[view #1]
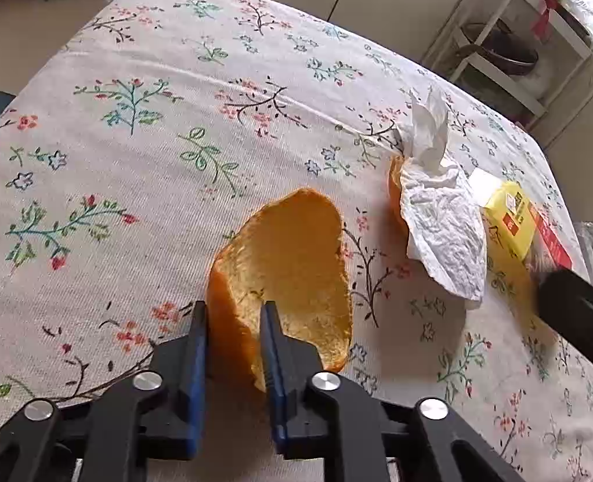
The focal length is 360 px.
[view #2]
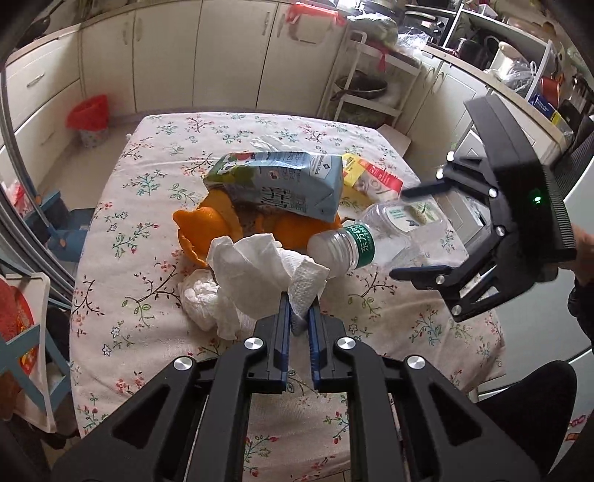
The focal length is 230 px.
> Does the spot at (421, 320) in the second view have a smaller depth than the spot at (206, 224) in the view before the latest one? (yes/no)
no
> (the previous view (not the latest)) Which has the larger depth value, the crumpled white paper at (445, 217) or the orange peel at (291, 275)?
crumpled white paper
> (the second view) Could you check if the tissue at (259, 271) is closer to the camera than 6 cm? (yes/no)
no
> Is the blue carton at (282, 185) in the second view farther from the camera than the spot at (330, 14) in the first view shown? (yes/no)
no
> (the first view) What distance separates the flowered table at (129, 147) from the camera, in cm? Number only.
14.6
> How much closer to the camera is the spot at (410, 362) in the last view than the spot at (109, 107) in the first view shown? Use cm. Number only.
8.7
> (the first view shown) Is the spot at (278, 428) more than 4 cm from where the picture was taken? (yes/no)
yes
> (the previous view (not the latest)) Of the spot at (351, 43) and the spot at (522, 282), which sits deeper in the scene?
spot at (351, 43)
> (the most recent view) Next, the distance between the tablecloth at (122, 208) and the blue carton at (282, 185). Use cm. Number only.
17.8
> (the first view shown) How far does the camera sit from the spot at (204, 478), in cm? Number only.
9.8
